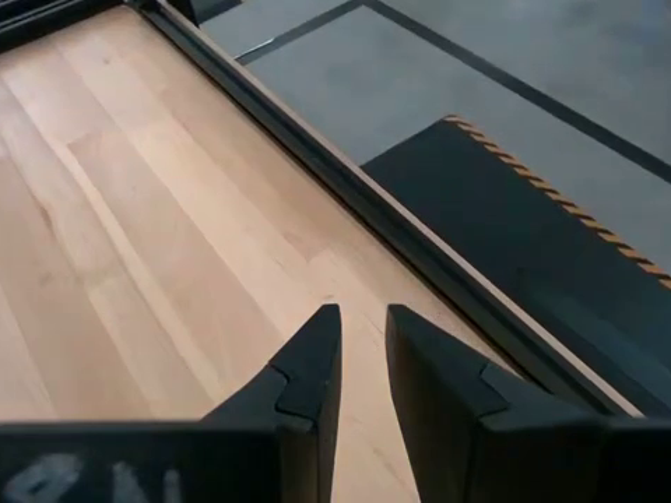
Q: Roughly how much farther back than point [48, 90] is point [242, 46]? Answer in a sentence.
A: Taking point [48, 90] as the reference, point [242, 46] is farther away by 147.0 centimetres.
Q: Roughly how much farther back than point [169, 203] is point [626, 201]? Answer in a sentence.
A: Taking point [169, 203] as the reference, point [626, 201] is farther away by 106.9 centimetres.
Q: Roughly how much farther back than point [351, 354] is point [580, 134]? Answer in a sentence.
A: Taking point [351, 354] as the reference, point [580, 134] is farther away by 130.3 centimetres.
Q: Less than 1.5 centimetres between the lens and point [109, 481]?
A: no
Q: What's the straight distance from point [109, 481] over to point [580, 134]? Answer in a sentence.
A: Measured point to point, point [109, 481] and point [580, 134] are 184.9 centimetres apart.
